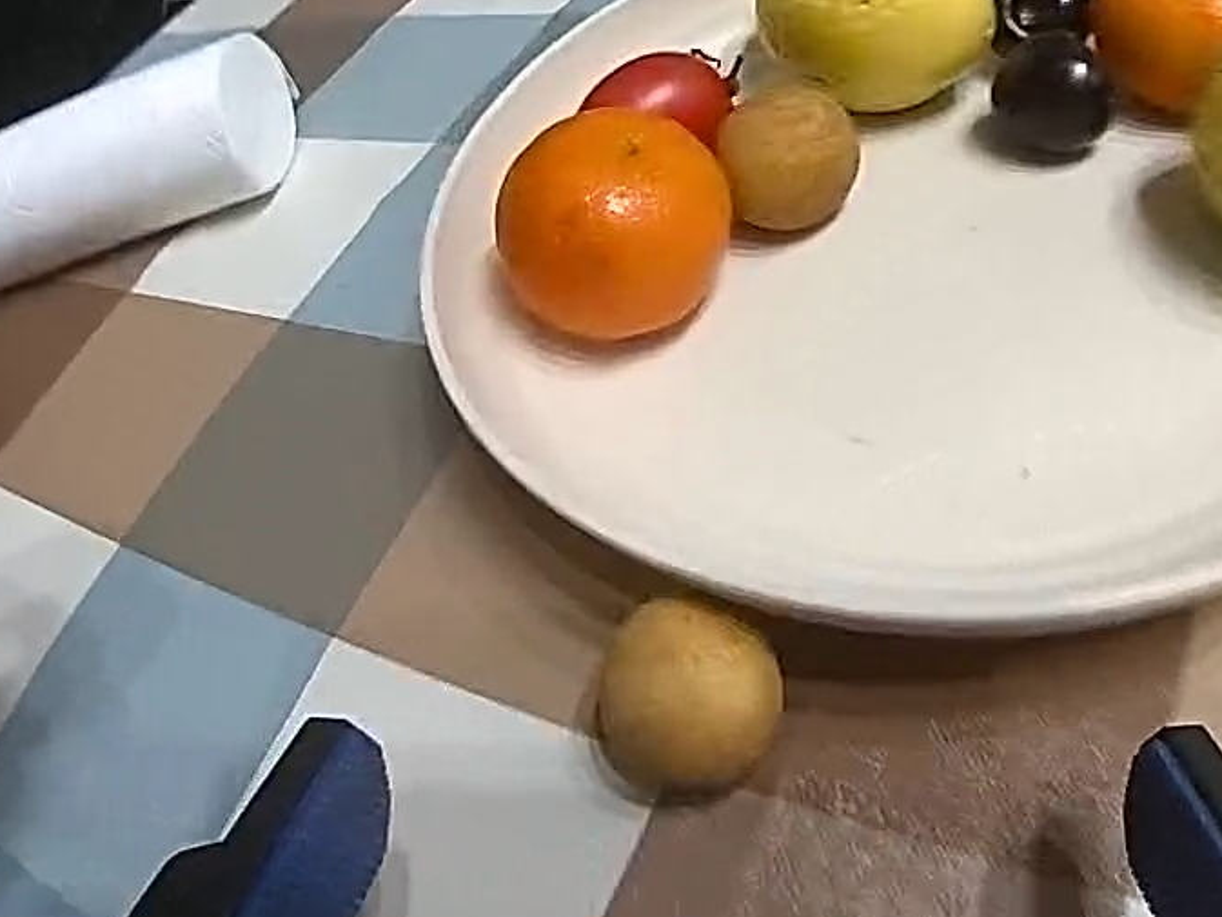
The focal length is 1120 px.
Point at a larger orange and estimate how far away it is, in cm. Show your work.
Position in the image: (614, 204)
Opposite edges: (494, 225), (730, 225)
Size in pixels = 730 - 494 = 236 px
Actual size ≈ 4.1 cm
Depth = focal length × actual size / size in pixels = 1120 × 4.1 / 236 = 19.5 cm
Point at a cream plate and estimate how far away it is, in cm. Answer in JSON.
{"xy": [1008, 402], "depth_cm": 18.1}
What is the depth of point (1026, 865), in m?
0.137
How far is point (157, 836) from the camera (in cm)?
16.1
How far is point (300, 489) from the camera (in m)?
0.205
